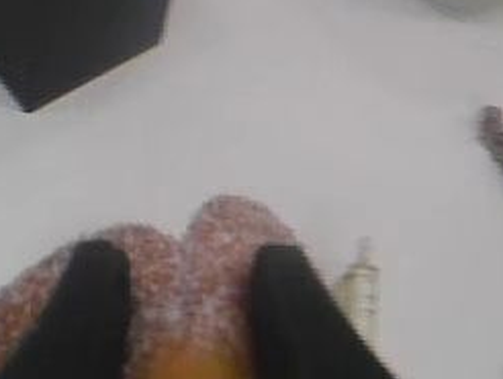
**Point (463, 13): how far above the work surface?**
0.0 inches

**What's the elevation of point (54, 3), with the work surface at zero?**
2.6 inches

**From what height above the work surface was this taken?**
13.5 inches

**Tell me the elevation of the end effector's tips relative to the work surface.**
9.0 inches

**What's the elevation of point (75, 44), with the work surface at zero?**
1.3 inches

